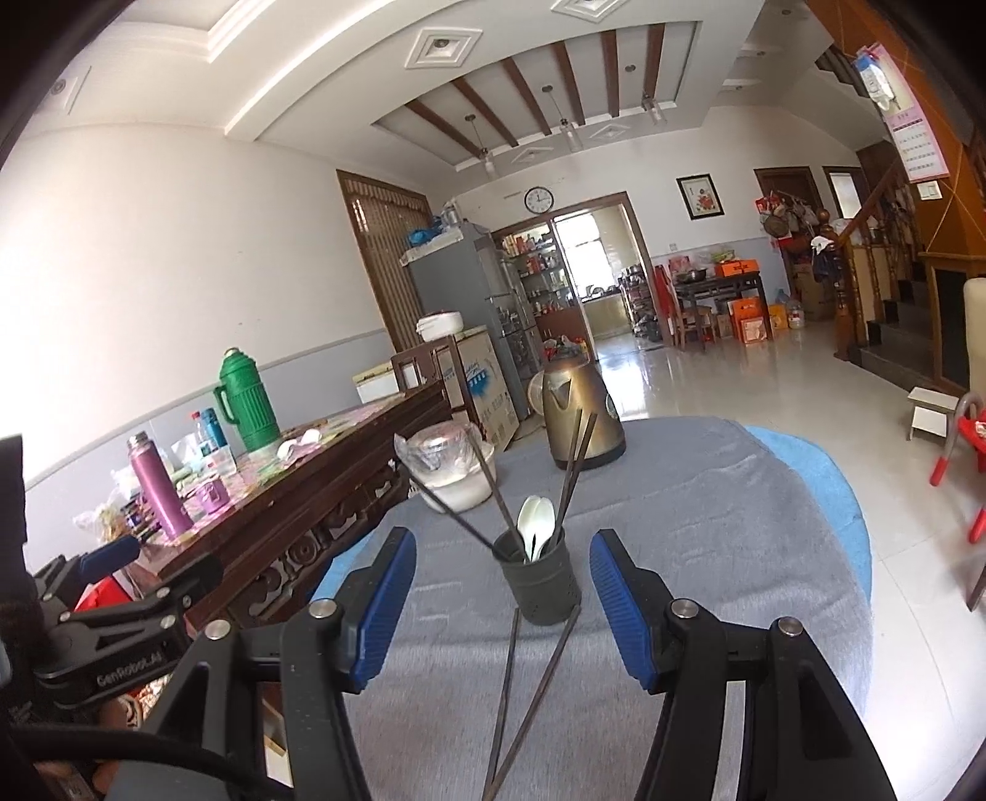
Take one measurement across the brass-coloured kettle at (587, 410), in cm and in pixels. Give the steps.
Physical size ≈ 13.8 cm
Opposite edges: (544, 419), (614, 406)
Size in pixels = √((614 - 544)² + (419 - 406)²) = 71 px
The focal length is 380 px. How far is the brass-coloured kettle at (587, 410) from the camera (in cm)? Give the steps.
Distance = focal length × physical size / size in pixels = 380 × 13.8 / 71 = 73.9 cm
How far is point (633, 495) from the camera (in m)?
0.584
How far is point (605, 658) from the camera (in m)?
0.316
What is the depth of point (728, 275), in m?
3.152
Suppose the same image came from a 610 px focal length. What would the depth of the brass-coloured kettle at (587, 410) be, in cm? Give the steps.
Distance = focal length × physical size / size in pixels = 610 × 13.8 / 71 = 118.6 cm
